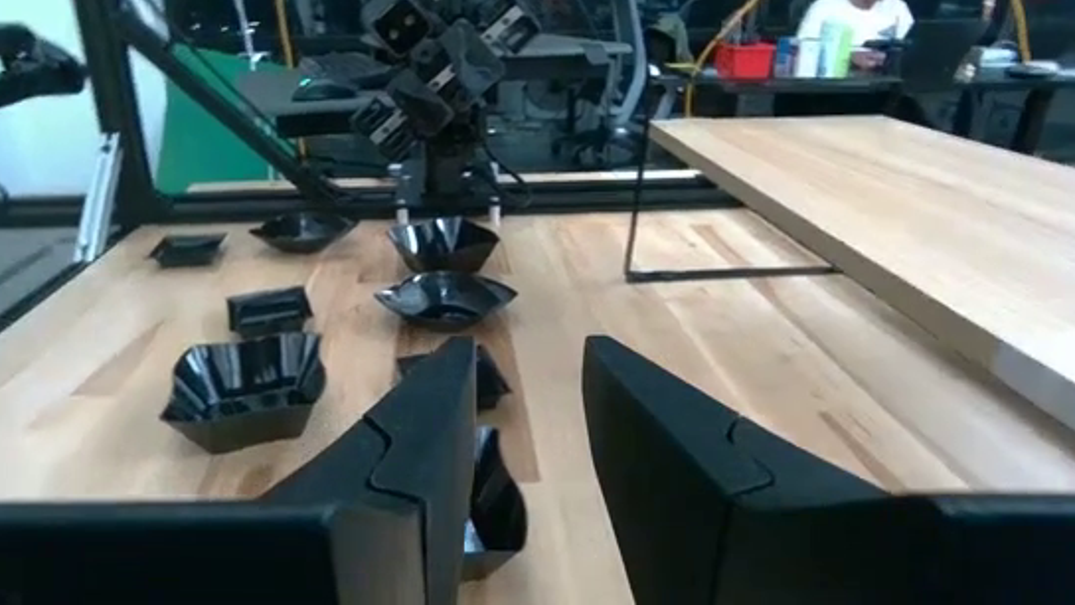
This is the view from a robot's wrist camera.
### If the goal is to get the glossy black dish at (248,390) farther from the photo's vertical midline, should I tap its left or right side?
right

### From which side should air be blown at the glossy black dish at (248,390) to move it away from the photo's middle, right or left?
right

